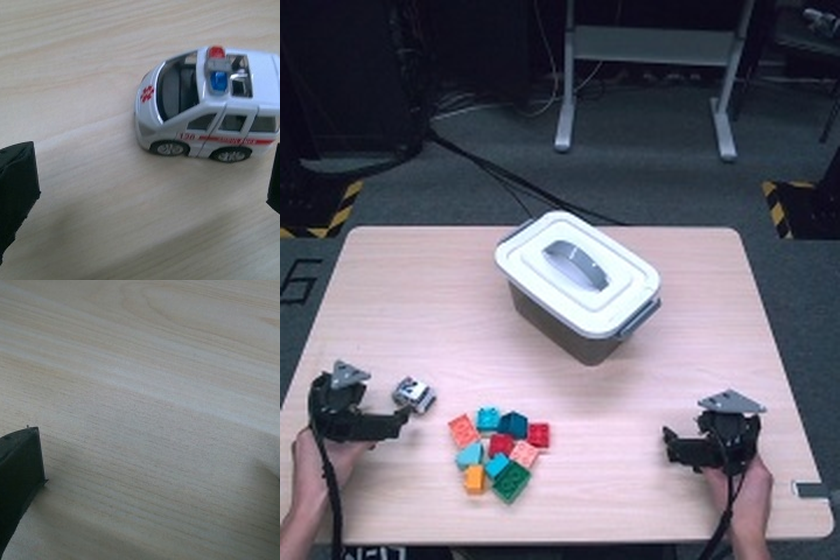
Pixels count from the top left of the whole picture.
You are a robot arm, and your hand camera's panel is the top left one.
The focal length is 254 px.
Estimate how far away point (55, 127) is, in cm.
12.7
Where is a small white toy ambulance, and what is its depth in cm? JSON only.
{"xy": [213, 110], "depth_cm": 9.2}
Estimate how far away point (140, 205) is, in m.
0.113
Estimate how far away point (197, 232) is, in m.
0.109
